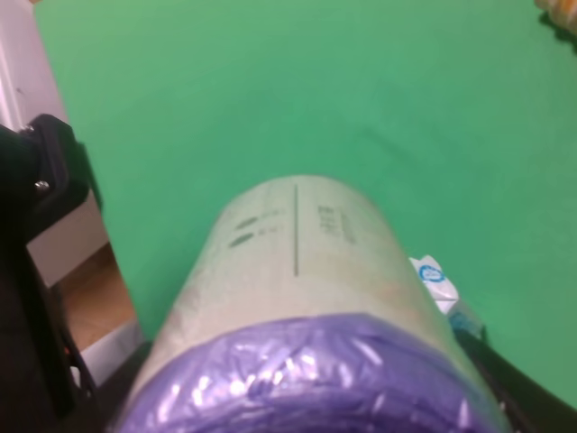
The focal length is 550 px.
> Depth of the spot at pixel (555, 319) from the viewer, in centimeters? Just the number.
31.1
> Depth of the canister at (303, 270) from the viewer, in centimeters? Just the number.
9.6
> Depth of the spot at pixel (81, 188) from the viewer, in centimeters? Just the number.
48.8
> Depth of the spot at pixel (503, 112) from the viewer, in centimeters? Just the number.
34.7
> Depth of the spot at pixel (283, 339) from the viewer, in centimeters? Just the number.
7.9
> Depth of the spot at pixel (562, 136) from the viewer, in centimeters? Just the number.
33.3
